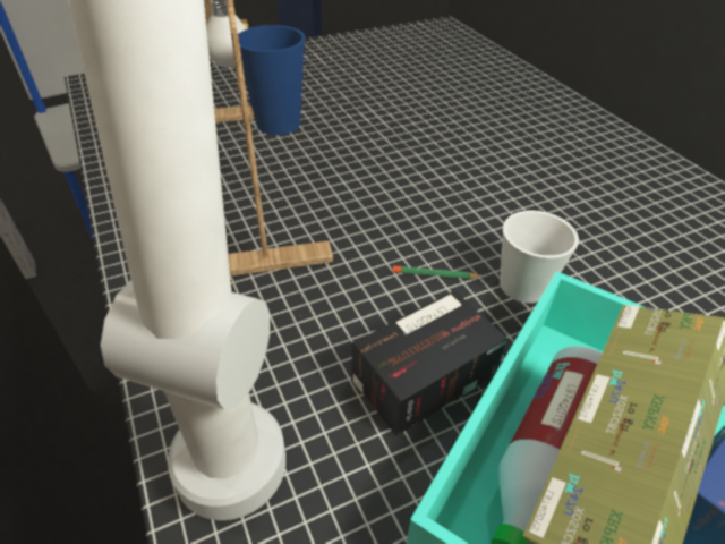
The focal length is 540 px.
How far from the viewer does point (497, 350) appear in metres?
0.514

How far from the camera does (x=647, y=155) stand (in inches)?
33.98

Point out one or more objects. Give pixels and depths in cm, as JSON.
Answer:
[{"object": "box", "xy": [426, 360], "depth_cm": 48.9}, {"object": "pencil", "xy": [434, 272], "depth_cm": 64.9}, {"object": "cup", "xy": [273, 76], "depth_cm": 56.0}]

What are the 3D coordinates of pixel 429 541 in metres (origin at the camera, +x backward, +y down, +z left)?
(-0.375, 0.187, -0.047)

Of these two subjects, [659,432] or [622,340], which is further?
[622,340]

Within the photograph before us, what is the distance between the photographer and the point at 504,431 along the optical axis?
0.502 metres

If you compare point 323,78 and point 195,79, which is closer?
point 195,79

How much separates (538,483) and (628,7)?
31.85 inches

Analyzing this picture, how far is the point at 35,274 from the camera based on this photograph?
1947 mm

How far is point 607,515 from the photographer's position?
0.328 m

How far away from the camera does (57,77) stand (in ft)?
6.086

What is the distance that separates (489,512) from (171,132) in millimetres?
383

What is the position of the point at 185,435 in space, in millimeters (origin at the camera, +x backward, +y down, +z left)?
(-395, 120, 130)

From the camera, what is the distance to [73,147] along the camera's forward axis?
1.723 meters

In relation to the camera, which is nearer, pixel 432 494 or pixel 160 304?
pixel 160 304

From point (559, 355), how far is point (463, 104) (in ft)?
1.995

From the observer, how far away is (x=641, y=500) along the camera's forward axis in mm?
325

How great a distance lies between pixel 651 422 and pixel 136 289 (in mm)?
333
